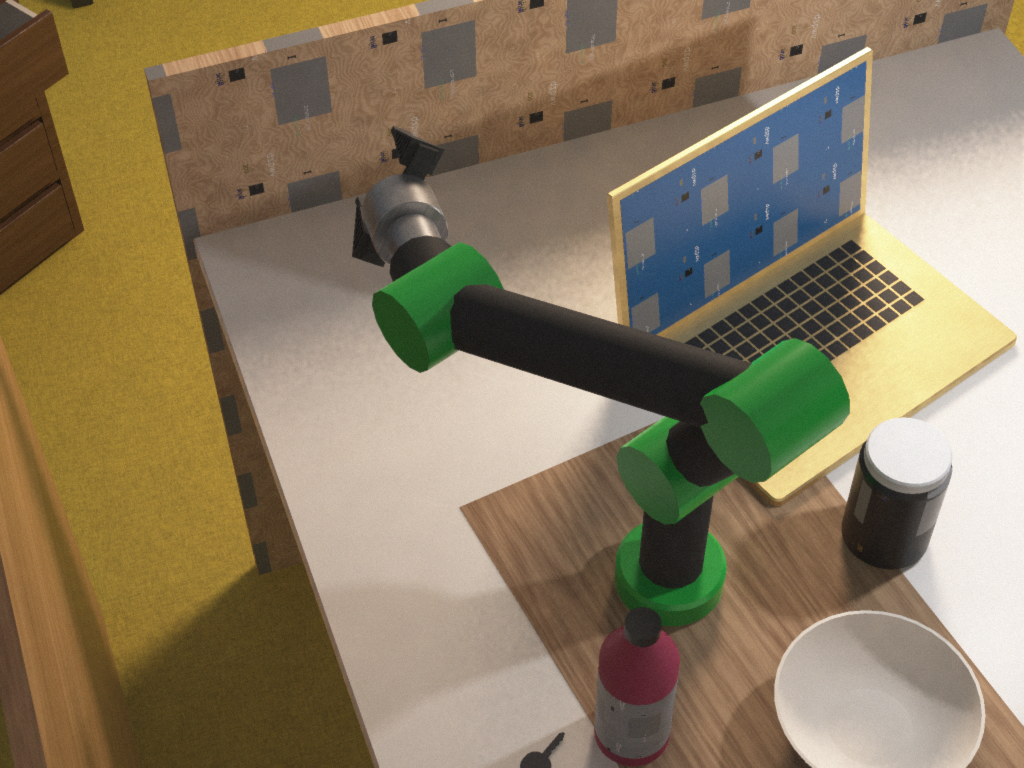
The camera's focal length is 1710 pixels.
Prompt: What's the camera depth reading for the laptop at (796, 264)? I need it in feet. Reply in plain English.
Response: 6.1 ft or so.

Prompt: Estimate depth: point (645, 324). I need it in feet. Reply in plain English.
Response: The camera is 5.8 ft from point (645, 324).

Prompt: Looking at this photo, what's the depth of the bowl at (878, 695)? I need it in feet. Reply in plain English.
Response: Somewhere near 5.1 ft.

Prompt: How far is the bottle at (636, 690) to the bowl at (878, 695)? I need it in feet. Reply in plain English.
Response: About 0.9 ft.

Prompt: which of the jar at (897, 493) and point (841, 351) does the camera see from farther away
Reply in plain English.
Response: It's point (841, 351).

